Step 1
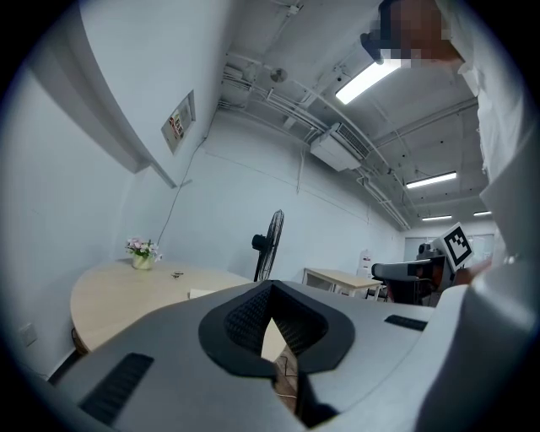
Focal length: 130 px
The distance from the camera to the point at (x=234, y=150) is 192 centimetres.
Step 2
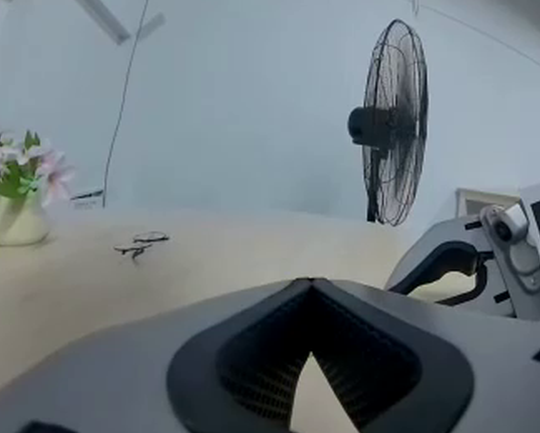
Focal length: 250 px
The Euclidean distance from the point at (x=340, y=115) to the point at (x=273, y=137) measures 44 centimetres.
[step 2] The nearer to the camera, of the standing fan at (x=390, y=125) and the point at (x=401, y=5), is the standing fan at (x=390, y=125).
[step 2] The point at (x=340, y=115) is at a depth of 140 centimetres.
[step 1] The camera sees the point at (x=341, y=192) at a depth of 281 centimetres.
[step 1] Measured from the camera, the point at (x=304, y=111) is 173 centimetres away.
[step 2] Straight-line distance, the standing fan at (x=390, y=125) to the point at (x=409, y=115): 10 centimetres.
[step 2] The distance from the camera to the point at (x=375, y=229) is 62 centimetres.
